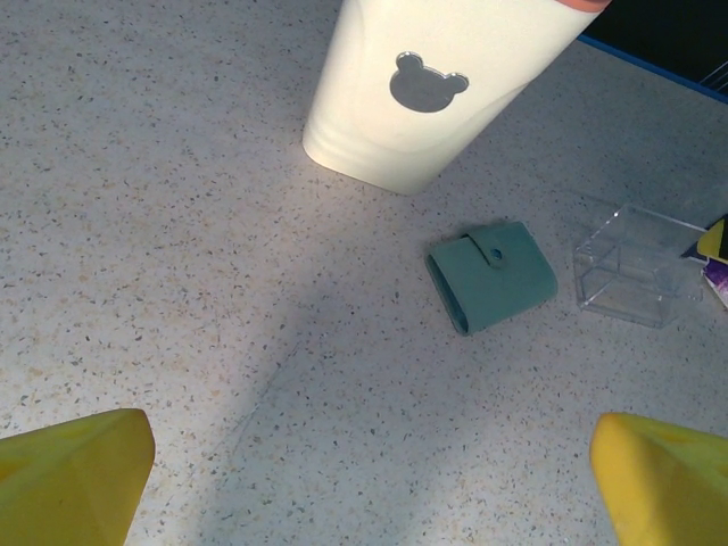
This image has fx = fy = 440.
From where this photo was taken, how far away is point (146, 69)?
Approx. 347 millimetres
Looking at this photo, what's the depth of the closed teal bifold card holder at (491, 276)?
Approx. 364 millimetres
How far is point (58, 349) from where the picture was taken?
Approx. 262 millimetres
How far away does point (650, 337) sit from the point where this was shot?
Approx. 432 millimetres
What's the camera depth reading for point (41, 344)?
Approx. 260 millimetres
